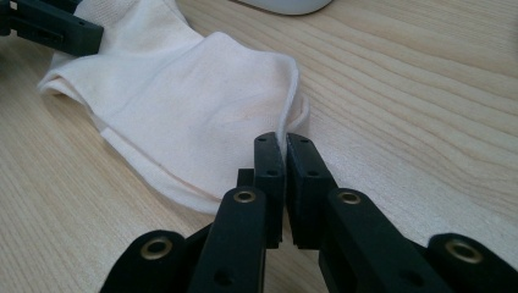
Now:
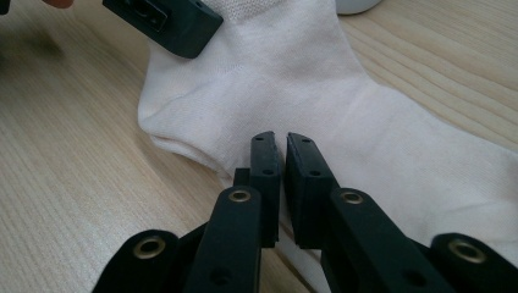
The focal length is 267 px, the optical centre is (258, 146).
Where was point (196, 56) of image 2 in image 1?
moved
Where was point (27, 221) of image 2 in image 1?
[18, 241]
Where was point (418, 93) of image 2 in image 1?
[373, 82]
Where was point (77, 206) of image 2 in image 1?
[59, 224]
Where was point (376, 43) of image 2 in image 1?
[333, 38]
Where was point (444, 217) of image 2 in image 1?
[392, 202]
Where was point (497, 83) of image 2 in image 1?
[455, 61]
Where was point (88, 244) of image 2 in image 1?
[68, 256]
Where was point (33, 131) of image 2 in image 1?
[24, 160]
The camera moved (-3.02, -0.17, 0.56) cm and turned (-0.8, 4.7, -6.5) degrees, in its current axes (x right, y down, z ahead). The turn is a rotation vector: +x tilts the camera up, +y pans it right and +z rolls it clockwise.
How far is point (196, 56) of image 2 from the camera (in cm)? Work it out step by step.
Same point in image 1: it moved, so can't triangulate
Depth: about 10.4 cm
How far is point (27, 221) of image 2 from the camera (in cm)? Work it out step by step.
Same point in image 1: (18, 241)
Lens distortion: small
Without the rotation = (18, 241) rotated by (0.8, -4.7, 6.5) degrees = (-34, 213)
Parallax in x = -34 - 27 = -61 px
Pixels from centre = -34 - 258 = -292 px
Depth = (focal length * move right - pixels from centre * move ahead) / parallax = (267 * (-3.02) - (-292) * 0.56) / (-61) = (-806.34 - (-163.52)) / (-61) = -642.82 / (-61) = 10.5 cm
